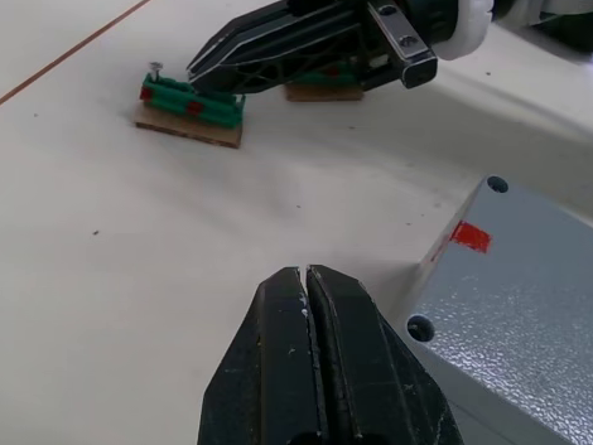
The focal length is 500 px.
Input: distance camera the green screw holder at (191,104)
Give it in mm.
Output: about 226 millimeters
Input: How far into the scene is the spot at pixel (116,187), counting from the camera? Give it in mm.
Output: about 206 millimeters
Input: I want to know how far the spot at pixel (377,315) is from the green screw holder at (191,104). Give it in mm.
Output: about 177 millimeters
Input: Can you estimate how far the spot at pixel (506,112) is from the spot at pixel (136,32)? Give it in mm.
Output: about 213 millimeters
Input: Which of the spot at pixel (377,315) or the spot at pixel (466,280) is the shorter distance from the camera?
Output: the spot at pixel (377,315)
